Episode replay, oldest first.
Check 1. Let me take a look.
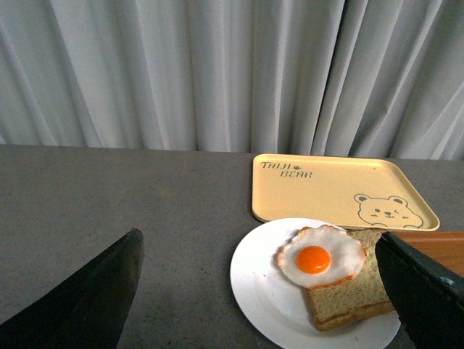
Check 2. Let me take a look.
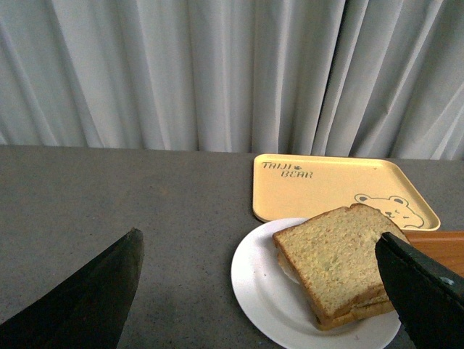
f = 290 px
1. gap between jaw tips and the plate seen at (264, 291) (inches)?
11.2 in
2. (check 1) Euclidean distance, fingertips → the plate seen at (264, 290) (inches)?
11.2 in
